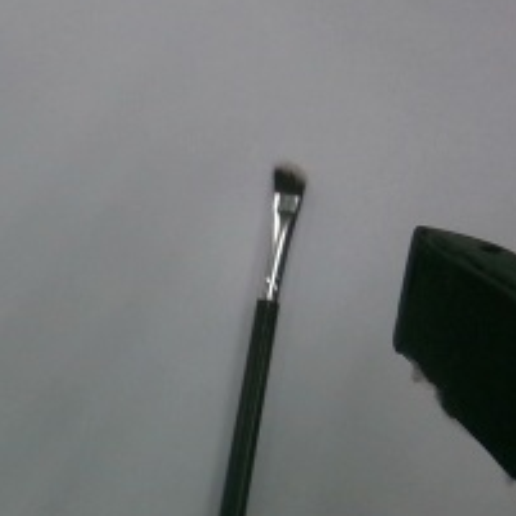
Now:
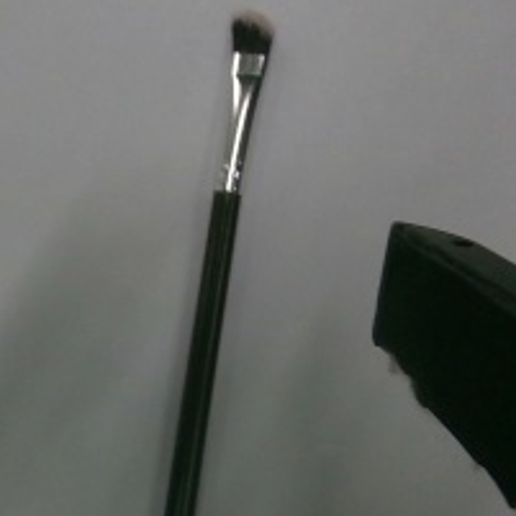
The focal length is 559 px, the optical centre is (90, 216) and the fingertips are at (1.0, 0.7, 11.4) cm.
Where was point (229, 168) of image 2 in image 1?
[270, 281]
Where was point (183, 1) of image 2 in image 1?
[236, 152]
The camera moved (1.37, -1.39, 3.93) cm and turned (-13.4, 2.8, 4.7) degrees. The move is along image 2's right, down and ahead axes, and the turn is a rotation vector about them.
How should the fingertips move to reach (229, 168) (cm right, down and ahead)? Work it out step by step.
Match in image 1: (270, 281)
Lens distortion: small
Corrected for the turn = (270, 281) rotated by (13.4, -2.8, -4.7) degrees = (240, 136)
Disparity in y = 136 - 168 = -32 px
Pixels from centre = 136 - 216 = -80 px
Depth = (focal length * move down - pixels from centre * move ahead) / disparity = (559 * (-1.39) - (-80) * 3.93) / (-32) = (-777.01 - (-314.4)) / (-32) = -462.61 / (-32) = 14.5 cm
Right of the camera = (x - centre x) * depth / focal length = (229 - 90) * 14.5 / 559 = 3.6 cm
Down from the camera = (y - centre y) * depth / focal length = (168 - 216) * 14.5 / 559 = -1.2 cm
From the fingertips = (right, down, depth) - fingertips = (3.6, -1.2, 14.5) - (1.0, 0.7, 11.4) = (2.6, -1.9, 3.1) cm
Between the fingers? no
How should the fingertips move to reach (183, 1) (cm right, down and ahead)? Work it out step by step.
Match in image 1: (236, 152)
Lens distortion: small
Corrected for the turn = (236, 152) rotated by (13.4, -2.8, -4.7) degrees = (203, 3)
Disparity in x = 203 - 183 = 20 px
Pixels from centre = 203 - 90 = 113 px
Depth = (focal length * move right - pixels from centre * move ahead) / disparity = (559 * 1.37 - 113 * 3.93) / 20 = (765.83 - 444.09) / 20 = 321.74 / 20 = 16.1 cm
Right of the camera = (x - centre x) * depth / focal length = (183 - 90) * 16.1 / 559 = 2.7 cm
Down from the camera = (y - centre y) * depth / focal length = (1 - 216) * 16.1 / 559 = -6.2 cm
From the fingertips = (right, down, depth) - fingertips = (2.7, -6.2, 16.1) - (1.0, 0.7, 11.4) = (1.7, -6.9, 4.7) cm
Between the fingers? no
